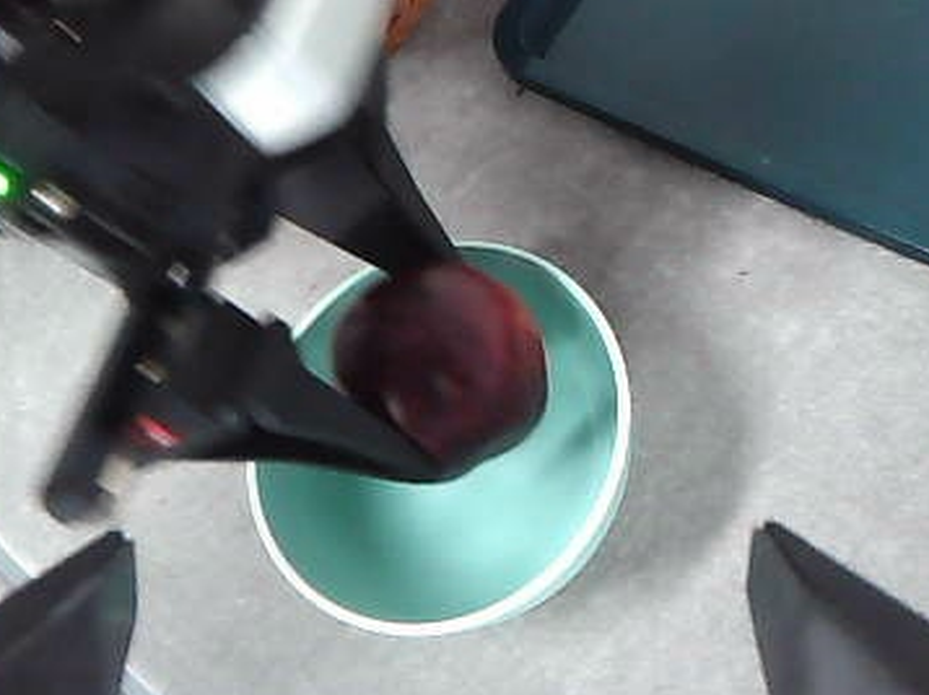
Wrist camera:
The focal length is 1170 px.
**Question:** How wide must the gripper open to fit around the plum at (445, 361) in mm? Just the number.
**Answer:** 52

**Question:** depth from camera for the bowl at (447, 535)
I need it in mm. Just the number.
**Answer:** 383

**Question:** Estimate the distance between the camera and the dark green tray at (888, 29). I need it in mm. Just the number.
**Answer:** 402

